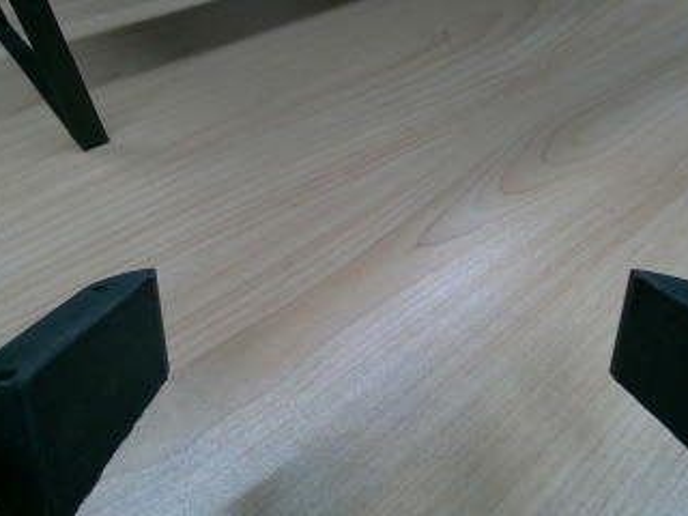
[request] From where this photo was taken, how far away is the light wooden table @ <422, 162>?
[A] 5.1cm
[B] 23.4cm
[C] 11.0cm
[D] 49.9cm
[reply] [B]
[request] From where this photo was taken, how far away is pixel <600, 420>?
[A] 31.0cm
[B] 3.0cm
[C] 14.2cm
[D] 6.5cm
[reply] [C]
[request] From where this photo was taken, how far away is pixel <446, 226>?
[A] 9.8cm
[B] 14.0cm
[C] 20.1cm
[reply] [C]
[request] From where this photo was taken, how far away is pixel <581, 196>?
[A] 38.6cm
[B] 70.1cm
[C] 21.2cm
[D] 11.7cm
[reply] [C]
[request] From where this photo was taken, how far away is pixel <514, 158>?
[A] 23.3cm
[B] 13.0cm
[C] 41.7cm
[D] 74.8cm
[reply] [A]
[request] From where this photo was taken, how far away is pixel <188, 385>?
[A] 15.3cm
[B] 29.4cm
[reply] [A]
